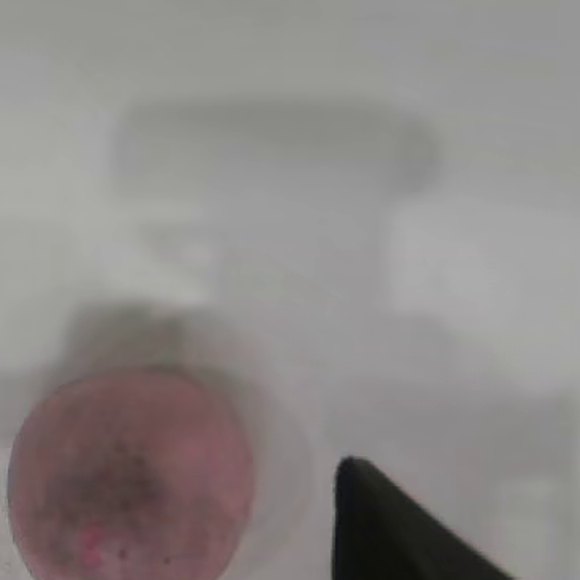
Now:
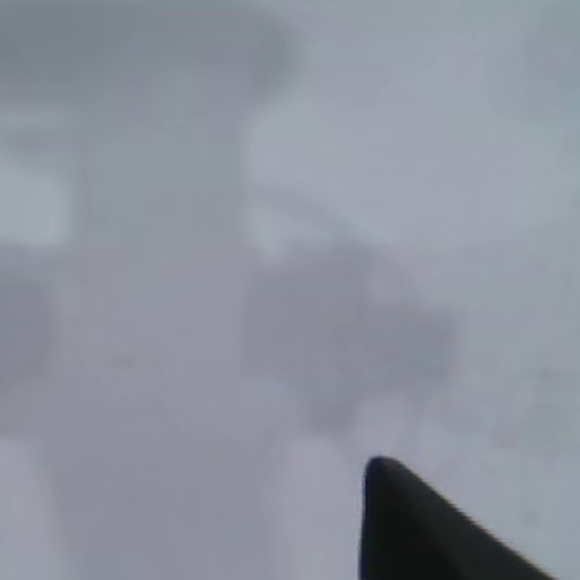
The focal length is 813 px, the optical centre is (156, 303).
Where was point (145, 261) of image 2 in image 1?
out of view
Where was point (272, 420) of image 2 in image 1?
out of view
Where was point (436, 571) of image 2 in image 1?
on the gripper
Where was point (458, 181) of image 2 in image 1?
out of view
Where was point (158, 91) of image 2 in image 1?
out of view
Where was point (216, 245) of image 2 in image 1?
out of view
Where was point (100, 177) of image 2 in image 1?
out of view
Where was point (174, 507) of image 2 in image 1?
out of view
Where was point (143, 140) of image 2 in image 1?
out of view
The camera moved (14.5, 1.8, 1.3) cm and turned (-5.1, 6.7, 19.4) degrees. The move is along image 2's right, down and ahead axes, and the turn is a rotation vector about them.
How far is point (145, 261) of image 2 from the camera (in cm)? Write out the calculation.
Match in image 1: out of view, so can't triangulate
Estimated depth ~ 21.4 cm
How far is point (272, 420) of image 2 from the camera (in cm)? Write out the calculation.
Match in image 1: out of view, so can't triangulate
Estimated depth ~ 22.2 cm
